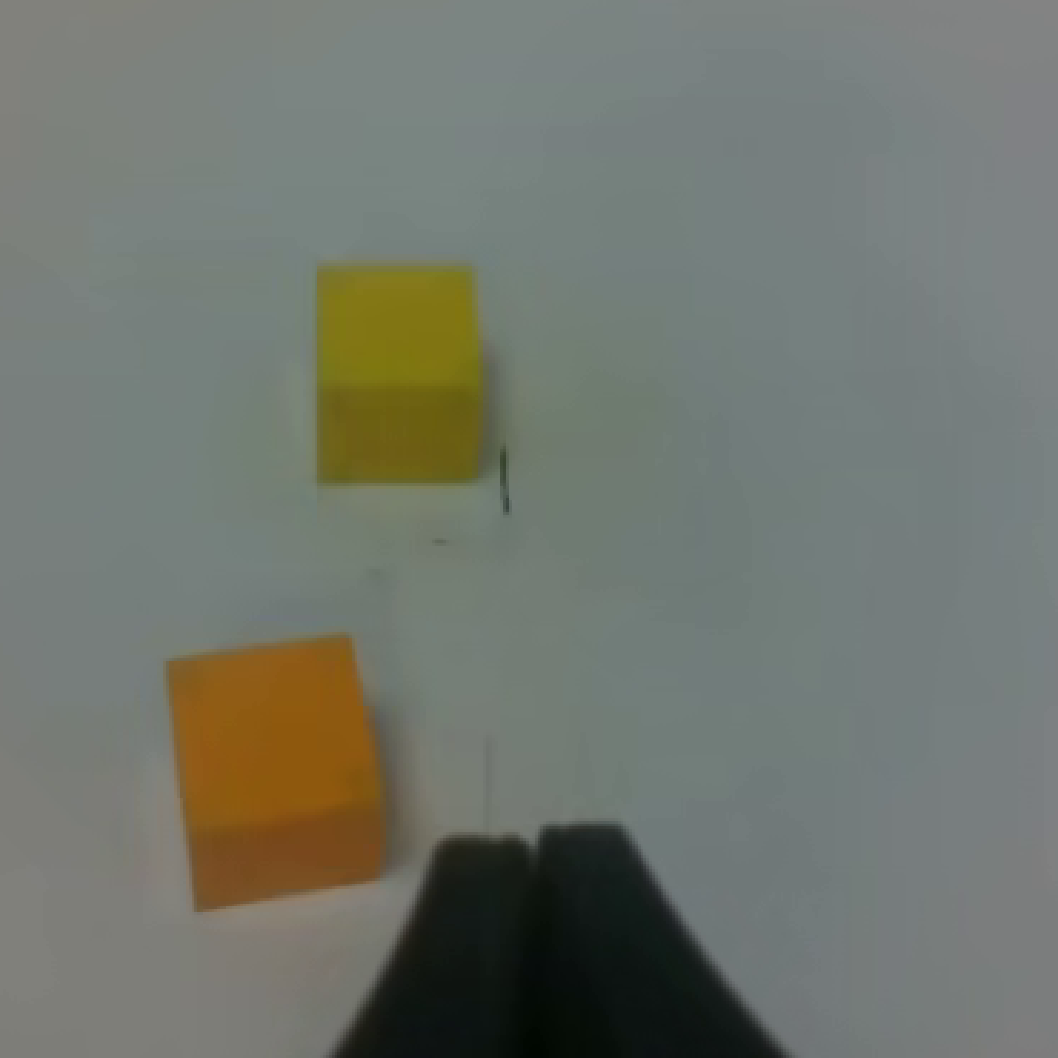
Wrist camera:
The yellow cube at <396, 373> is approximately four centimetres in width.
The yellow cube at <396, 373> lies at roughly forty-two centimetres from the camera.
